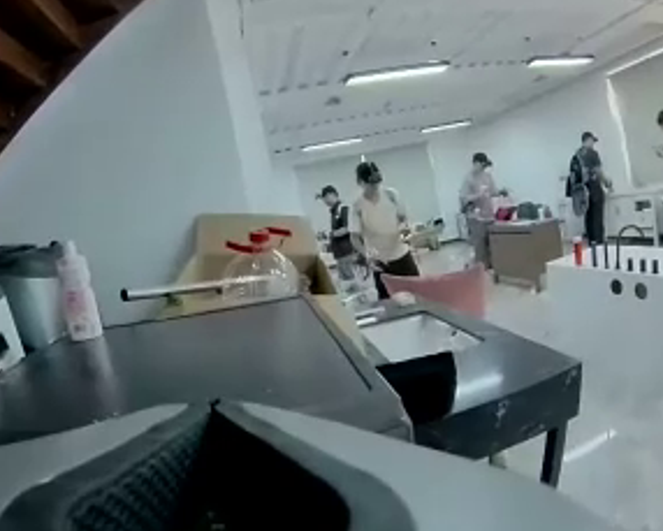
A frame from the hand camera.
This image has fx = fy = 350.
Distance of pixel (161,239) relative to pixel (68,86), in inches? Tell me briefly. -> Between pixel (68,86) and pixel (161,239), the distance is 37 inches.
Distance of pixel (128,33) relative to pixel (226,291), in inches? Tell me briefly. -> Between pixel (226,291) and pixel (128,33), the distance is 57 inches.
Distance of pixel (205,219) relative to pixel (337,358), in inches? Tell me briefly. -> Between pixel (337,358) and pixel (205,219), the distance is 52 inches.
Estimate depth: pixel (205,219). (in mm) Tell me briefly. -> From the lens, pixel (205,219) is about 1581 millimeters away.
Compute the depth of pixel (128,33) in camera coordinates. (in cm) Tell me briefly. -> From the lens, pixel (128,33) is about 134 centimeters away.
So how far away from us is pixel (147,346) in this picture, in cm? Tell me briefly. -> The range from the camera to pixel (147,346) is 57 centimeters.
